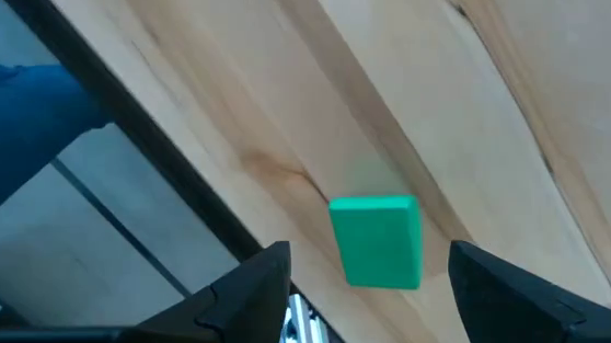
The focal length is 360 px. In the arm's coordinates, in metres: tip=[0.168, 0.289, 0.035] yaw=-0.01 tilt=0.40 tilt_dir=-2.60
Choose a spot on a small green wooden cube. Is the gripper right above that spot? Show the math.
Small green wooden cube: at (377, 241)
Where the gripper would land: (400, 192)
Offset right in the image ≈ -0.007 m
Offset up in the image ≈ -0.023 m
Image right, in the arm's axes = (cos(yaw), sin(yaw)) = (cos(-0.01), sin(-0.01)) = (1.000, -0.010)
Image up, in the arm's axes = (-sin(yaw), cos(yaw)) = (0.010, 1.000)
Move = offset right * image right + offset up * image up = -0.007 * (1.000, -0.010) + (-0.023) * (0.010, 1.000) = (-0.007, -0.023) m
Goal = tip + move = (0.168, 0.289) + (-0.007, -0.023) = (0.161, 0.266) m
Length of the move = sqrt((-0.007)^2 + (-0.023)^2) = 0.024 m
Lined up (within 0.02 m)? 0.024 >= 0.02, so no
